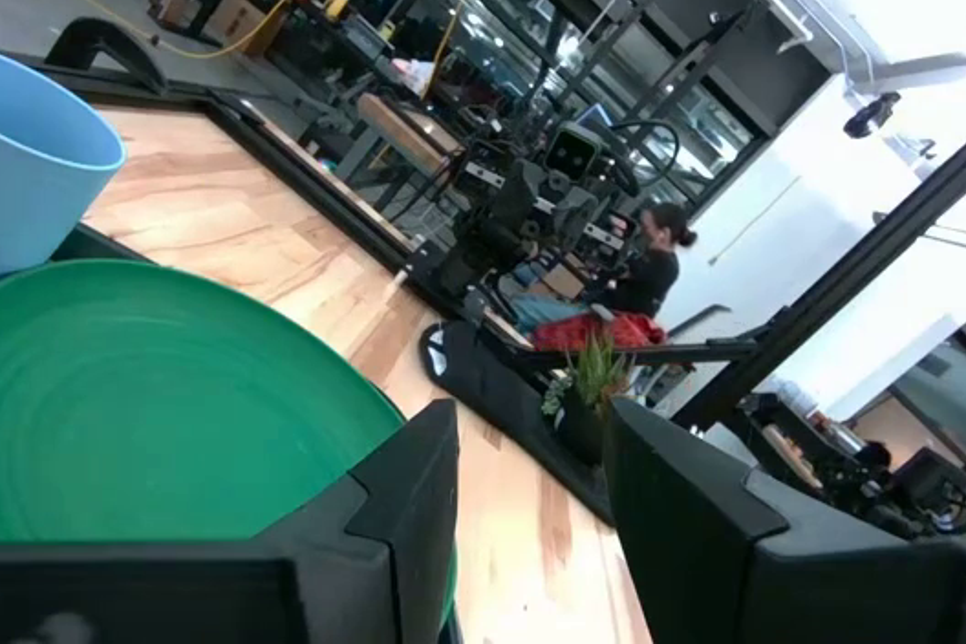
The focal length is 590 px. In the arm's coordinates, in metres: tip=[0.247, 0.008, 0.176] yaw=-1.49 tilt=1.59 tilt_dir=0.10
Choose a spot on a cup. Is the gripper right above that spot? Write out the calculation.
Cup: pixel (2, 150)
Spot straight below the gripper: below the image
Offset right in the image ≈ -0.169 m
Offset up in the image ≈ 0.131 m
Image right, in the arm's axes = (cos(yaw), sin(yaw)) = (cos(-1.49), sin(-1.49)) = (0.081, -0.997)
Image up, in the arm's axes = (-sin(yaw), cos(yaw)) = (0.997, 0.081)
Move = offset right × image right + offset up × image up = -0.169 × (0.081, -0.997) + 0.131 × (0.997, 0.081) = (0.117, 0.179) m
Target = tip + move = (0.247, 0.008) + (0.117, 0.179) = (0.364, 0.187) m
Length of the move = √(0.117² + 0.179²) = 0.214 m
Lined up (within 0.02 m)? 0.214 ≥ 0.02, so no
